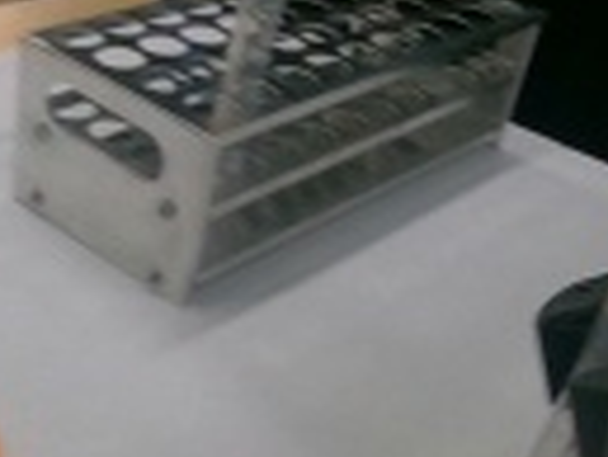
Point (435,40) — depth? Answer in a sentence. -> Point (435,40) sits 0.471 m from the camera.
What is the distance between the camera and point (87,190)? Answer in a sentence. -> Point (87,190) has a depth from the camera of 0.400 m.
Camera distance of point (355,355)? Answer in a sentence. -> The depth at point (355,355) is 0.384 m.
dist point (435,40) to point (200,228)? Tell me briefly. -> Straight-line distance, point (435,40) to point (200,228): 0.158 m.
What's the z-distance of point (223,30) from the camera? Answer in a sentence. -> The estimated depth of point (223,30) from the camera is 0.435 m.
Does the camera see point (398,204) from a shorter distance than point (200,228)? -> no
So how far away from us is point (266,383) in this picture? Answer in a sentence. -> From the viewpoint of this photo, point (266,383) is 0.359 m away.
